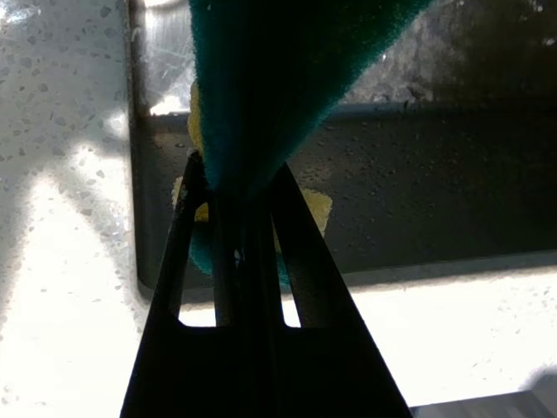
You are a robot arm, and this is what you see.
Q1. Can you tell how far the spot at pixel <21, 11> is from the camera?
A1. I'd say 0.179 m.

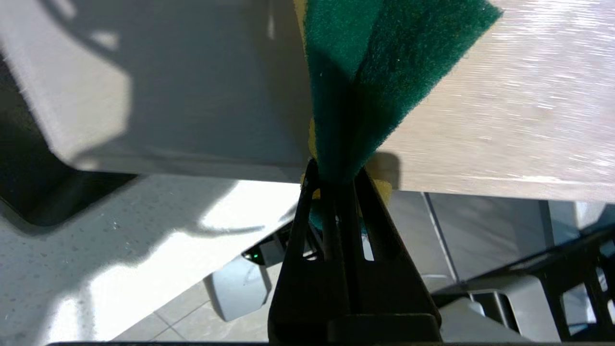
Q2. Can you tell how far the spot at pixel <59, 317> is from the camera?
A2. I'd say 0.235 m.

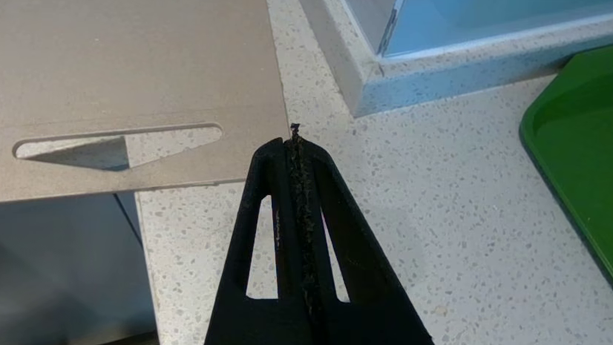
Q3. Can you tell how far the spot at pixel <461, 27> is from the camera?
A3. I'd say 0.345 m.

